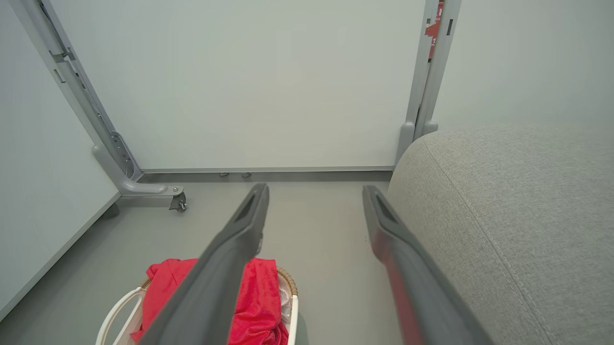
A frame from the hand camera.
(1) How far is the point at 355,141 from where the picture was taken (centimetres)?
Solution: Approx. 79.2 cm
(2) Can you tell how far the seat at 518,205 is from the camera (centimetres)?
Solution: Approx. 26.5 cm
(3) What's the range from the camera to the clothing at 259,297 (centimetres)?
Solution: Approx. 42.9 cm
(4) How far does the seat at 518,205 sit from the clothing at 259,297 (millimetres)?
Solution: Approx. 414 mm
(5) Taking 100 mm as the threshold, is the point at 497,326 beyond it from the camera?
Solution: Yep
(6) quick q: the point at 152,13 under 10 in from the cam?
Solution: Nope
